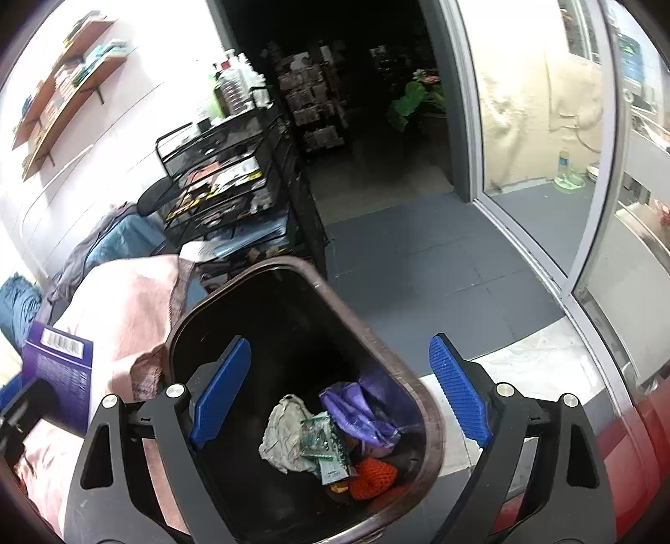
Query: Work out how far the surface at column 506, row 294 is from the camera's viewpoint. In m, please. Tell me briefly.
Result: The surface at column 506, row 294 sits 0.871 metres from the camera.
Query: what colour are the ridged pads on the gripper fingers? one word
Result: blue
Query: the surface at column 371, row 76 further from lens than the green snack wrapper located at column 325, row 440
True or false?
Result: true
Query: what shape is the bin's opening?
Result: It's a rectangle with rounded corners.
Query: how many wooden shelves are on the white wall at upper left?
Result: two shelves
